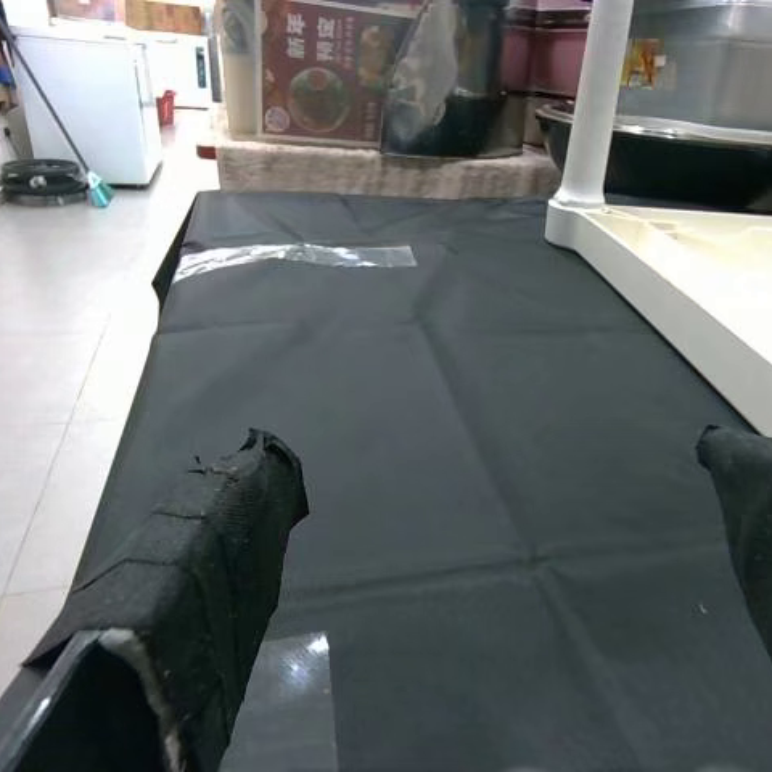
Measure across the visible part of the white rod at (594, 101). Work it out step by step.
Real size: about 3.5 cm
Edge pixels: (576, 99), (616, 105)
Size in the image = sqrt((616 - 576)^2 + (105 - 99)^2) = 40 px
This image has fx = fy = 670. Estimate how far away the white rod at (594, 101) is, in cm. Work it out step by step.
Distance = focal length * real size / size in the image = 670 * 3.5 / 40 = 58.6 cm
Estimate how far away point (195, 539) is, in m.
0.071
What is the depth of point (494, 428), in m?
0.309
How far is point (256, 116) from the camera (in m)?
0.977
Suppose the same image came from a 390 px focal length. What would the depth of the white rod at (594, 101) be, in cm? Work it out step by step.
Distance = focal length * real size / size in the image = 390 * 3.5 / 40 = 34.1 cm
